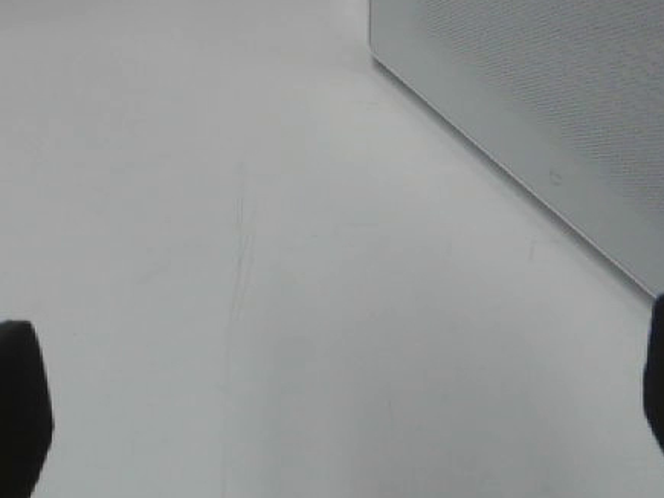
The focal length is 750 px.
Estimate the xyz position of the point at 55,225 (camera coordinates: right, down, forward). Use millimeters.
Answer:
(-164, -15, 455)

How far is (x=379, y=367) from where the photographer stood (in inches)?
15.42

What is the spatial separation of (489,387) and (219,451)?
0.443ft

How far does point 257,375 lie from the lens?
393mm

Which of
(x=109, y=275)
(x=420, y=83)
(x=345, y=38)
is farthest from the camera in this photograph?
(x=345, y=38)

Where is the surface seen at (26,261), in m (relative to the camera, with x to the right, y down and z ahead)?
(-0.174, 0.007, 0.441)

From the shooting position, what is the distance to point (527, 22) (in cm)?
37.0

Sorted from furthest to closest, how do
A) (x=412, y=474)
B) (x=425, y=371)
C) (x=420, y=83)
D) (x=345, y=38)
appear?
(x=345, y=38), (x=420, y=83), (x=425, y=371), (x=412, y=474)

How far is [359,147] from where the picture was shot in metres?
0.480

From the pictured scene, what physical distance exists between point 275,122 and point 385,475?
0.240 metres

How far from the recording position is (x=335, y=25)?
0.551 meters

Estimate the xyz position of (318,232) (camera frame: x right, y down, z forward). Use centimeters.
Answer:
(-0.8, -0.9, 44.2)

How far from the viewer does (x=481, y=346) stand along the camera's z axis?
396 millimetres

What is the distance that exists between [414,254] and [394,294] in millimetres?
29

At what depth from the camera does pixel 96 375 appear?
1.304 ft

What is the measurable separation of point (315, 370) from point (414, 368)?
1.99 inches

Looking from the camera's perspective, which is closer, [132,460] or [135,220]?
[132,460]

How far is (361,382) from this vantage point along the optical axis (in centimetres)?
38.7

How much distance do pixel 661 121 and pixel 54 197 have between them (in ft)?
1.137

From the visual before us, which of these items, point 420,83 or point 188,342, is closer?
point 188,342

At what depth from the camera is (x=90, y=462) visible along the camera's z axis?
37.2cm

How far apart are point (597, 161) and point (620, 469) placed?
0.483ft

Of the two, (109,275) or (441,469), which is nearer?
(441,469)
